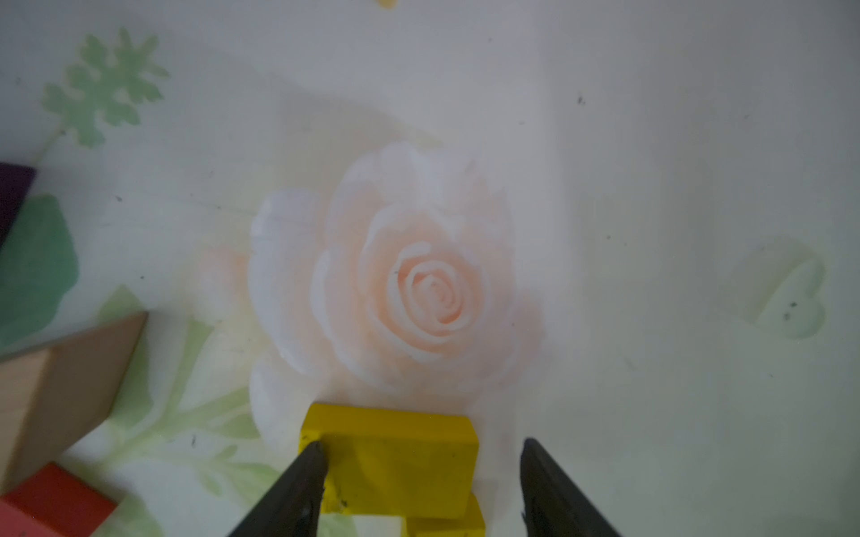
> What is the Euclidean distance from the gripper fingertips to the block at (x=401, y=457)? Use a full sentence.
Measured from the fingertips, the block at (x=401, y=457) is 1.1 cm away.
